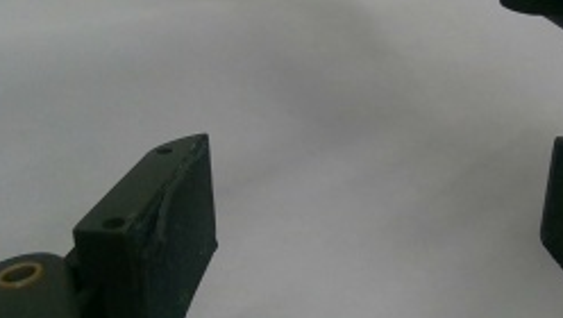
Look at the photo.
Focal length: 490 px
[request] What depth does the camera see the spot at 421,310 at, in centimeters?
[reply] Roughly 20.0 centimeters.
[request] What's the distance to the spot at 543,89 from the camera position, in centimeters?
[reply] About 33.7 centimeters from the camera.
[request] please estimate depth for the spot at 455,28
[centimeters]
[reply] 34.0 centimeters from the camera.
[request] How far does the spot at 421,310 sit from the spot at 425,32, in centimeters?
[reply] About 19.4 centimeters.
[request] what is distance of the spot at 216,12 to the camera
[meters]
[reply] Roughly 0.253 meters from the viewpoint.
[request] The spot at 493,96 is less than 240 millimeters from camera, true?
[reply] No
